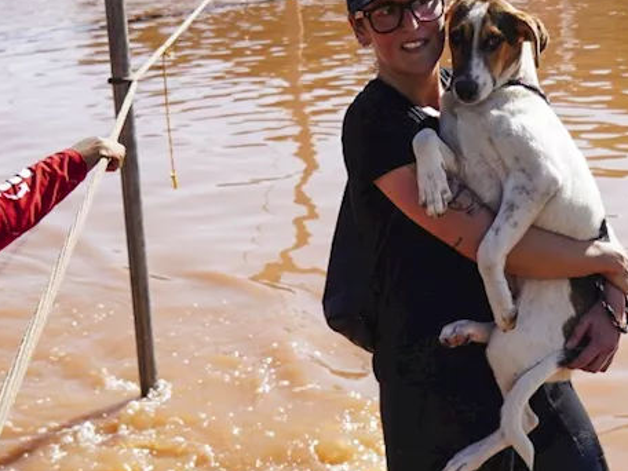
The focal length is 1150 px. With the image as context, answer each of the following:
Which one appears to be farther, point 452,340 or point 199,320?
point 199,320

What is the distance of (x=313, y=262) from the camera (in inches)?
247

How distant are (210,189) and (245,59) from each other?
460cm

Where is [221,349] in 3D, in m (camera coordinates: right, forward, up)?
(-0.43, 5.33, -0.53)

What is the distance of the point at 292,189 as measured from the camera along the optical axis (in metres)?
7.50

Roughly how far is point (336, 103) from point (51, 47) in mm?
4950

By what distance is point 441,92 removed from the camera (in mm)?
2636

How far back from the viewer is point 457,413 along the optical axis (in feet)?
8.57

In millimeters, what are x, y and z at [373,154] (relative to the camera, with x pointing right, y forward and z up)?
(130, 2481, 172)

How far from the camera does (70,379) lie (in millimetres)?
5155

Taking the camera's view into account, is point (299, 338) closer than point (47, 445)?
No

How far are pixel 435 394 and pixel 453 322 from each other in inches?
7.1

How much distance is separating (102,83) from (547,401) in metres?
9.10

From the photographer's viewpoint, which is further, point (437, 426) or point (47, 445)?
point (47, 445)

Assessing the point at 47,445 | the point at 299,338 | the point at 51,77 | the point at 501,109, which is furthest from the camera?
the point at 51,77

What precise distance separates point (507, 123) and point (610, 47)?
29.9 feet

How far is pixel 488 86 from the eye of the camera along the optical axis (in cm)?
245

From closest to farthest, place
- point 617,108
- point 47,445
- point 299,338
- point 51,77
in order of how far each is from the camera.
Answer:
1. point 47,445
2. point 299,338
3. point 617,108
4. point 51,77

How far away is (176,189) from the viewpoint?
24.7ft

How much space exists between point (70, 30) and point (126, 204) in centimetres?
1049

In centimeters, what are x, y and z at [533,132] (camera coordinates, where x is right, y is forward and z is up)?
(47, 246, 22)

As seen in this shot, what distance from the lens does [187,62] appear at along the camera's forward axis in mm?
12055

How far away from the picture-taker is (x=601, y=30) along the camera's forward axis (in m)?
12.0
